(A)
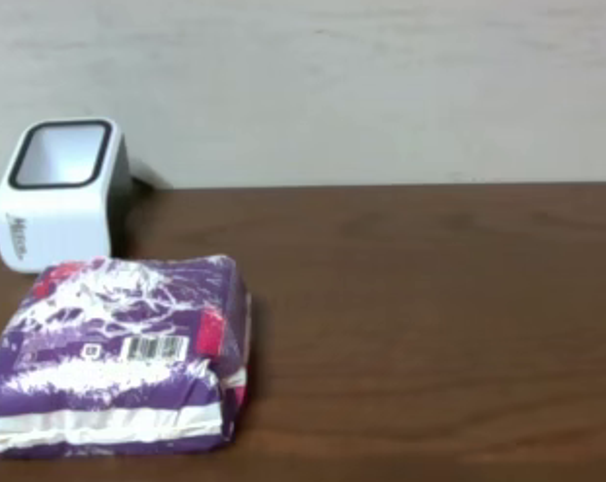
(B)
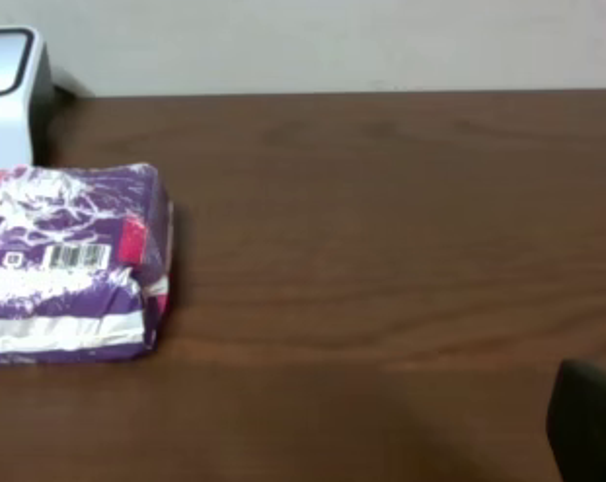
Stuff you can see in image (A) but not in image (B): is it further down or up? Up
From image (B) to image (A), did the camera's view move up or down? Up
